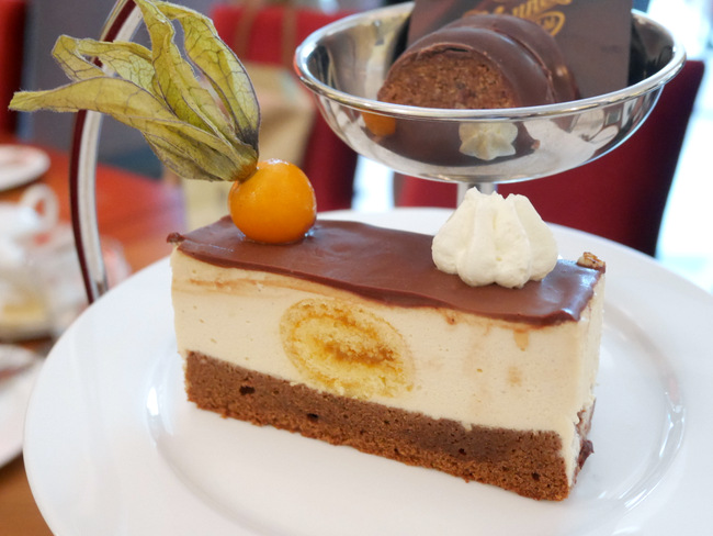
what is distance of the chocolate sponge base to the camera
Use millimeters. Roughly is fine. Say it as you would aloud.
Two hundred fifty-six millimetres
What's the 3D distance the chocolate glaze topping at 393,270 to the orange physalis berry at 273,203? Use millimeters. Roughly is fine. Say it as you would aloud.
Thirty-one millimetres
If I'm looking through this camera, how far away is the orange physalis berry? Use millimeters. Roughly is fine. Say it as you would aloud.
Two hundred forty-nine millimetres
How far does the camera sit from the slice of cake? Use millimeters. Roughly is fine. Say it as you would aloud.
Two hundred forty-eight millimetres
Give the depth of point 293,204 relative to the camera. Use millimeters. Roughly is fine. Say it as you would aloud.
Two hundred fifty-one millimetres
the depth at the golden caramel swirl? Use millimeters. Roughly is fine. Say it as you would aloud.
Two hundred fifty-two millimetres
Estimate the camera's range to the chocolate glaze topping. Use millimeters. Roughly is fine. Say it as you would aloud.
Two hundred forty-six millimetres
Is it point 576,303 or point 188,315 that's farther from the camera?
Point 188,315
